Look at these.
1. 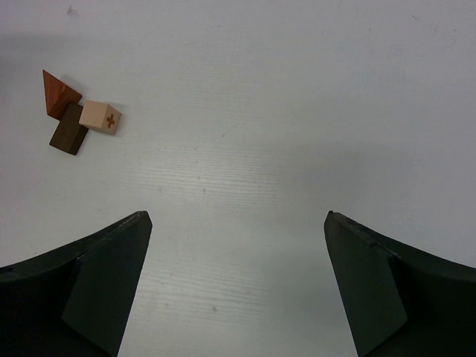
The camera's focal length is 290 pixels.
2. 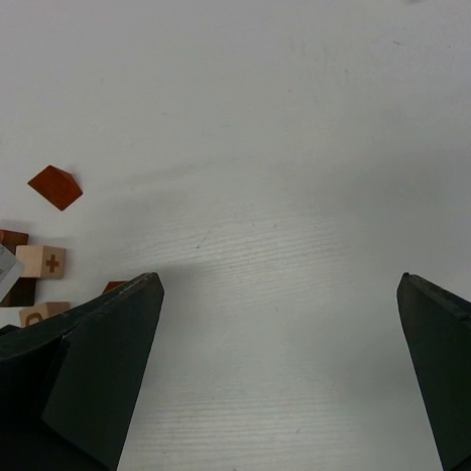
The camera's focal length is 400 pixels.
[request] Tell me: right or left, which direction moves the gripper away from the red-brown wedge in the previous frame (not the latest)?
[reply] right
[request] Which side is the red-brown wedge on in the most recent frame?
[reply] left
